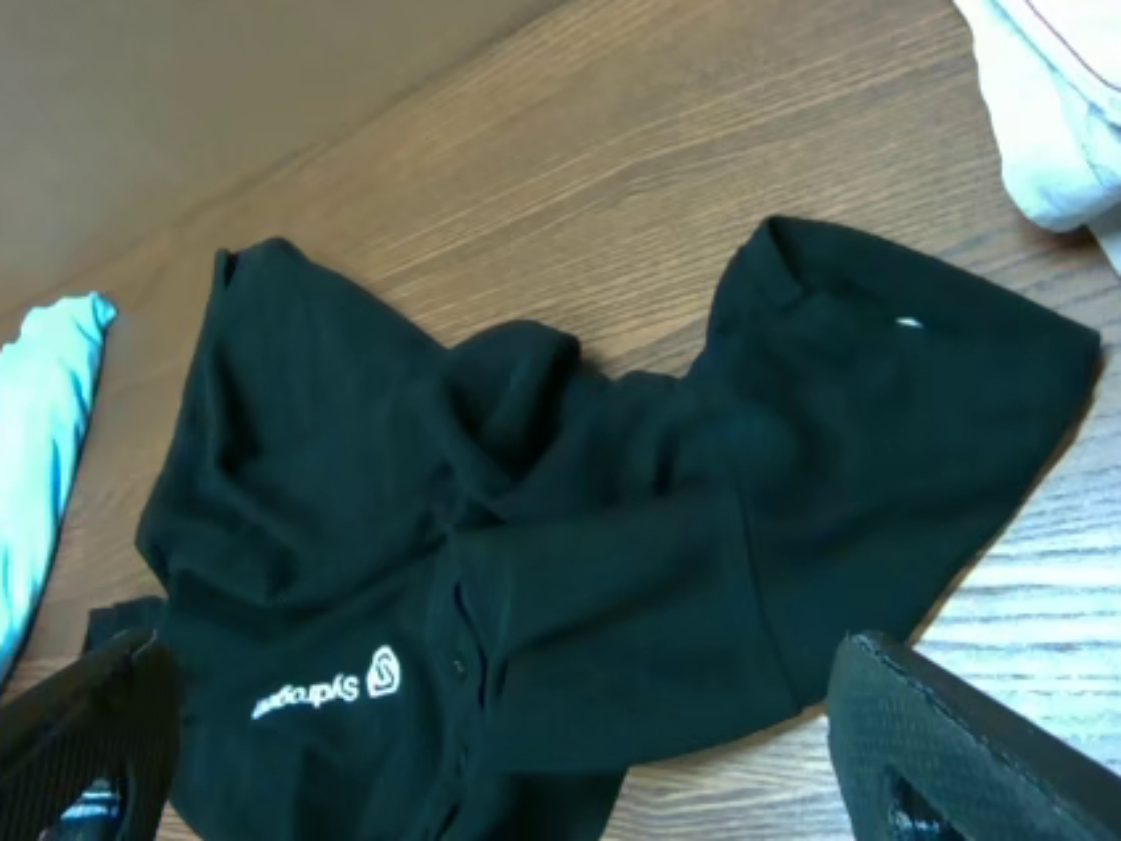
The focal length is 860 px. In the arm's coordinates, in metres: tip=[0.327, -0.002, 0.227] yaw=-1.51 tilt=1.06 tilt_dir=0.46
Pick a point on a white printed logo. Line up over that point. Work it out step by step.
White printed logo: at (337, 691)
Spot straight below the gripper: (934, 778)
Error right in the picture ~ -0.256 m
Error up in the picture ~ 0.044 m
Picture right, in the arm's axes = (cos(yaw), sin(yaw)) = (cos(-1.51), sin(-1.51)) = (0.061, -0.998)
Picture up, in the arm's axes = (-sin(yaw), cos(yaw)) = (0.998, 0.061)
Move = error right * picture right + error up * picture up = -0.256 * (0.061, -0.998) + 0.044 * (0.998, 0.061) = (0.028, 0.258) m
New position = tip + move = (0.327, -0.002) + (0.028, 0.258) = (0.355, 0.256) m
Length of the move = sqrt(0.028**2 + 0.258**2) = 0.260 m
Already lined up (within 0.02 m)? 0.260 >= 0.02, so no
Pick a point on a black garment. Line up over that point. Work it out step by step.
Black garment: at (606, 548)
Spot straight below the gripper: (934, 778)
Error right in the picture ~ -0.084 m
Error up in the picture ~ 0.074 m
Picture right, in the arm's axes = (cos(yaw), sin(yaw)) = (cos(-1.51), sin(-1.51)) = (0.061, -0.998)
Picture up, in the arm's axes = (-sin(yaw), cos(yaw)) = (0.998, 0.061)
Move = error right * picture right + error up * picture up = -0.084 * (0.061, -0.998) + 0.074 * (0.998, 0.061) = (0.069, 0.088) m
New position = tip + move = (0.327, -0.002) + (0.069, 0.088) = (0.396, 0.086) m
Length of the move = sqrt(0.069**2 + 0.088**2) = 0.112 m
Already lined up (within 0.02 m)? 0.112 >= 0.02, so no
